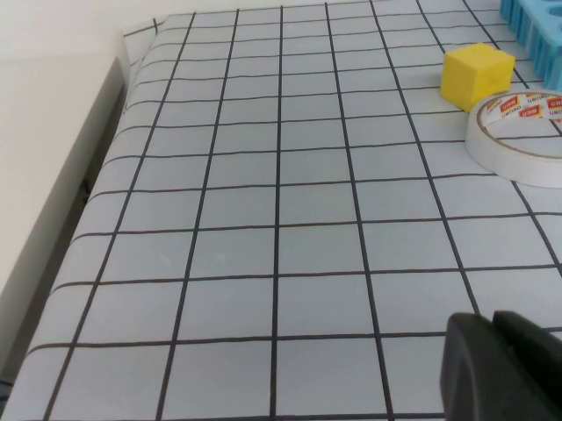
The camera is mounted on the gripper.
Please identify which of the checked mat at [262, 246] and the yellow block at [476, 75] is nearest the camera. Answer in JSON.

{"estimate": "checked mat"}

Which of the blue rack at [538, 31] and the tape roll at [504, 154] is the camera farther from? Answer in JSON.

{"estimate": "blue rack"}

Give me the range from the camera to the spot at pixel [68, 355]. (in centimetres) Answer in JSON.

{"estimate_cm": 25.9}

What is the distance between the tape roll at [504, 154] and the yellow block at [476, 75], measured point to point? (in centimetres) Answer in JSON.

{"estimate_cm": 7.9}

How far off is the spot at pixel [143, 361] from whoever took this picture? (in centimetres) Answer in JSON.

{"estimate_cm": 25.3}

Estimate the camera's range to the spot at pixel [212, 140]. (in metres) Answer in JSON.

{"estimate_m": 0.404}

